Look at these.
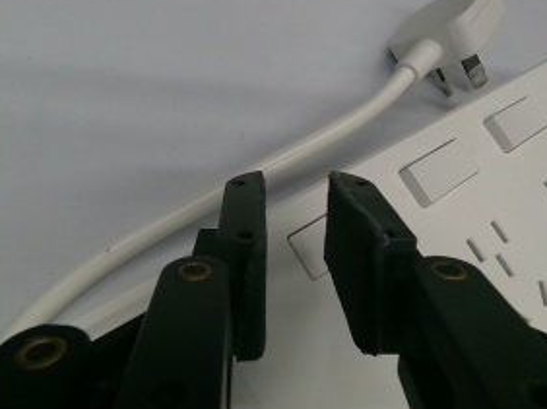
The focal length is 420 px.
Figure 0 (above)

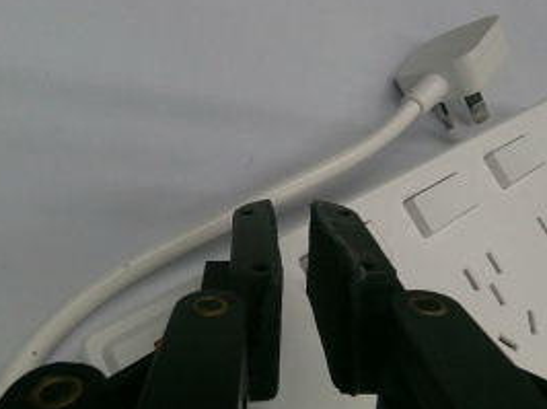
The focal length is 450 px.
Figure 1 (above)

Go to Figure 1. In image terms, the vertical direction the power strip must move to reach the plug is up.
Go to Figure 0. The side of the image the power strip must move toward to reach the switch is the left.
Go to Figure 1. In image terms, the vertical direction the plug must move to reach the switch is down.
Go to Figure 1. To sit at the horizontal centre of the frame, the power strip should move left.
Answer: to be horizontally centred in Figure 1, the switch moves left.
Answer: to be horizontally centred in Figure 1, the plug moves left.
